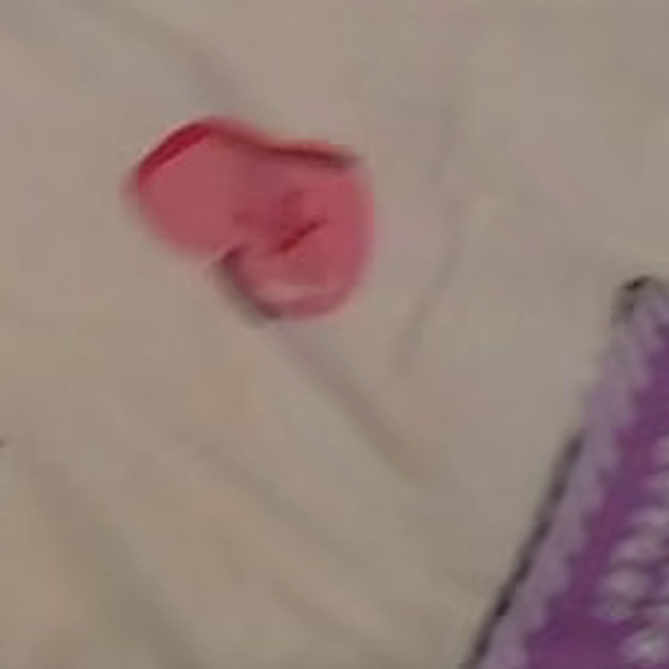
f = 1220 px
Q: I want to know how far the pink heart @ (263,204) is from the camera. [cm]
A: Around 34.9 centimetres.
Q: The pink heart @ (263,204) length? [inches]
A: Around 2.8 inches.
